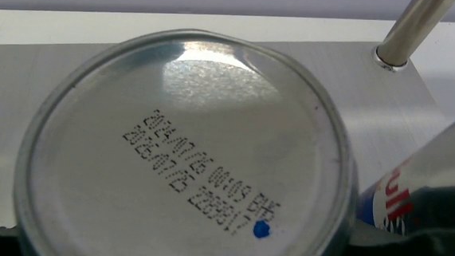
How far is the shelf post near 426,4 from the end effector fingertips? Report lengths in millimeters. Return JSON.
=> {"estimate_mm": 193}
